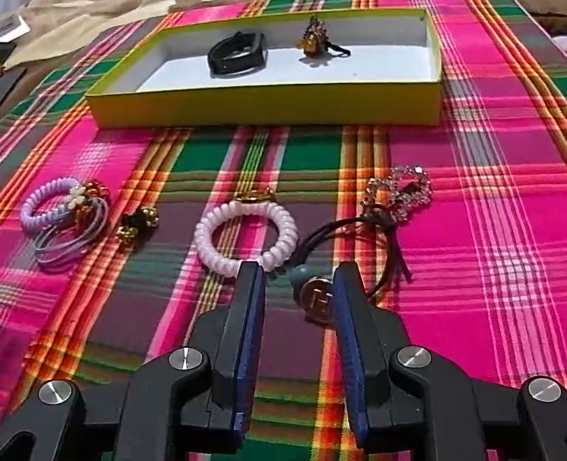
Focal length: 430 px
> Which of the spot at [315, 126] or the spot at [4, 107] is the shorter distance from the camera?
Between the spot at [315, 126] and the spot at [4, 107], the one more in the foreground is the spot at [315, 126].
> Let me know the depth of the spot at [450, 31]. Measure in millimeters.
The photo places the spot at [450, 31] at a depth of 375 millimetres.
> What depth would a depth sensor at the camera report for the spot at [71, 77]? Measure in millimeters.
From where the picture was taken, the spot at [71, 77] is about 454 millimetres away.
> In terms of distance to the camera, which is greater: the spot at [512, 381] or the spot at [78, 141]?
Given the spot at [512, 381] and the spot at [78, 141], the farther one from the lens is the spot at [78, 141].
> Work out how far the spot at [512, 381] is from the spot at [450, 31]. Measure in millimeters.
A string stretched from the spot at [512, 381] to the spot at [450, 31] would measure 356 millimetres.
